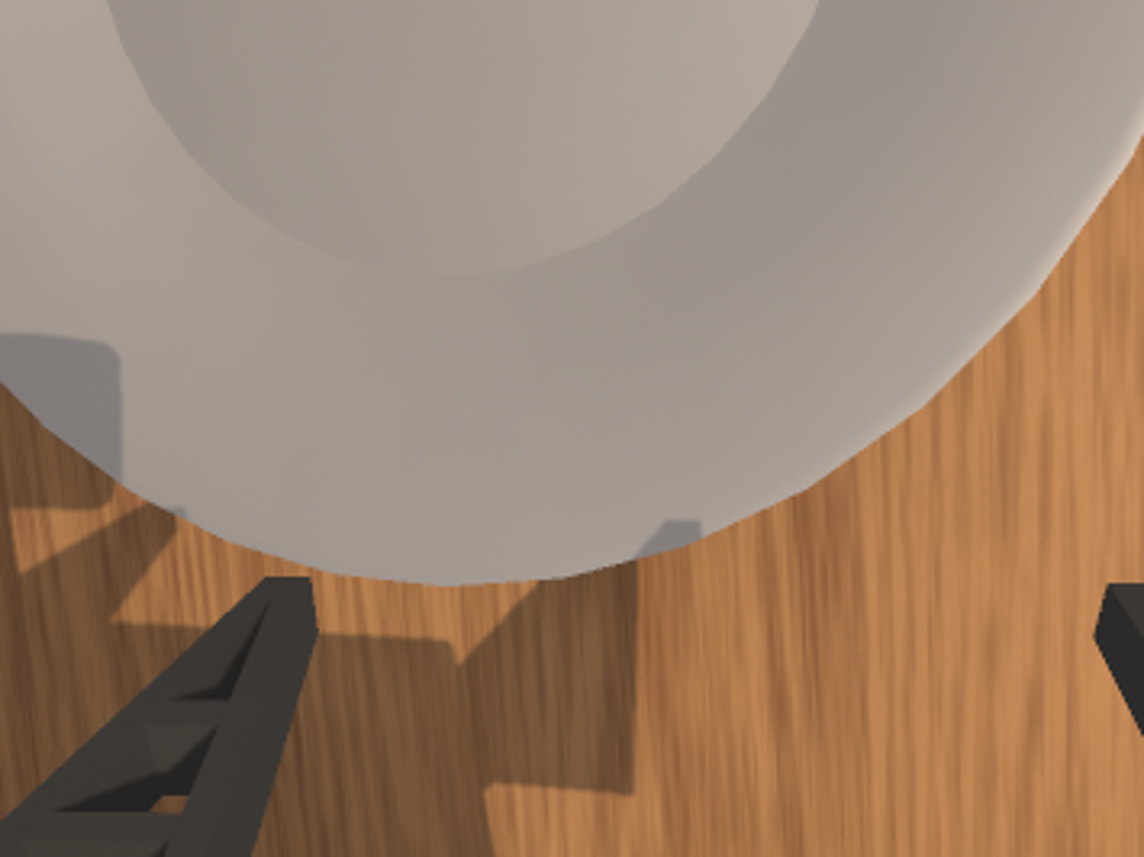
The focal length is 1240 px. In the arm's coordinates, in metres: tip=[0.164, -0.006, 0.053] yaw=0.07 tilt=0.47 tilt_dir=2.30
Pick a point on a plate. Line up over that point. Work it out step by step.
Plate: pixel (497, 85)
Spot straight below the gripper: (827, 468)
Error right in the picture ≈ -0.064 m
Error up in the picture ≈ 0.064 m
Picture right, in the arm's axes = (cos(yaw), sin(yaw)) = (cos(0.07), sin(0.07)) = (0.998, 0.070)
Picture up, in the arm's axes = (-sin(yaw), cos(yaw)) = (-0.070, 0.998)
Move = error right * picture right + error up * picture up = -0.064 * (0.998, 0.070) + 0.064 * (-0.070, 0.998) = (-0.068, 0.059) m
New position = tip + move = (0.164, -0.006) + (-0.068, 0.059) = (0.096, 0.053) m
Distance to move = sqrt((-0.068)^2 + 0.059^2) = 0.090 m
Lined up before moving (within 0.02 m)? 0.090 >= 0.02, so no
